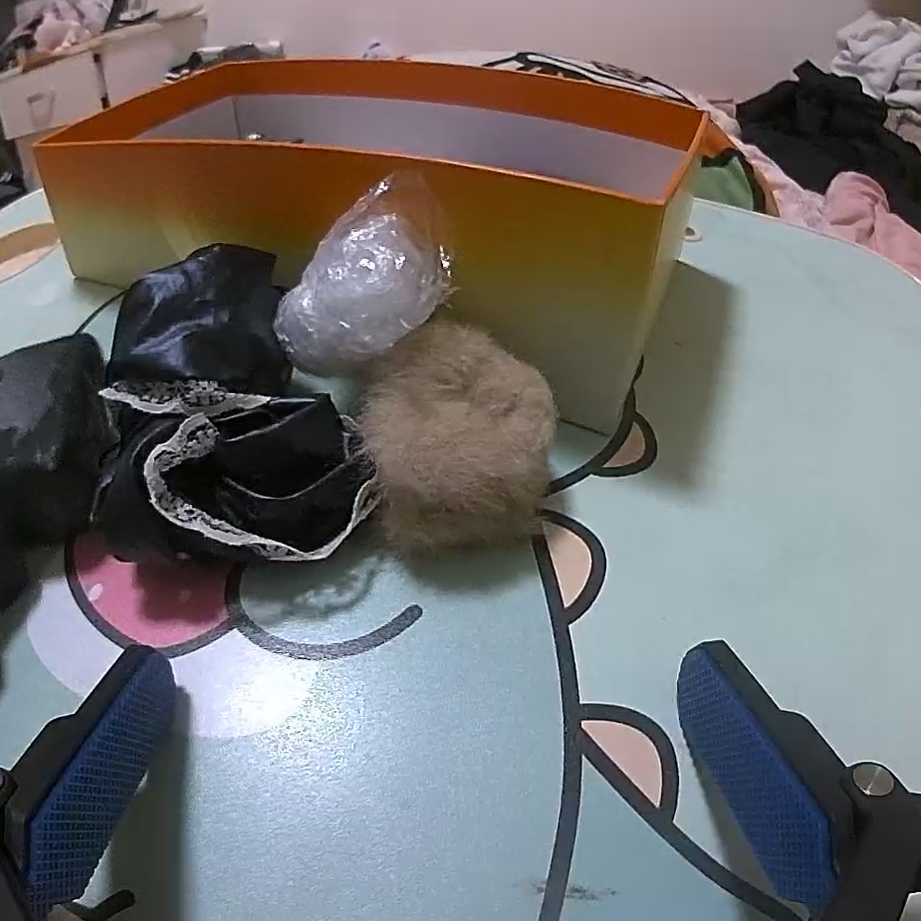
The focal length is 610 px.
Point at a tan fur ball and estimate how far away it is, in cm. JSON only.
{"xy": [461, 441], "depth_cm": 12.5}
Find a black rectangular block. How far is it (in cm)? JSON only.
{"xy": [33, 446], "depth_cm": 12.1}
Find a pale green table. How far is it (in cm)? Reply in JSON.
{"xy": [775, 516], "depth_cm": 14.4}
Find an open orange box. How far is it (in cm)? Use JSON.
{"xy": [550, 255], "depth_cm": 13.3}
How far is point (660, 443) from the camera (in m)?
0.16
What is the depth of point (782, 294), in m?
0.23
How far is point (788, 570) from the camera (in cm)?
13.2
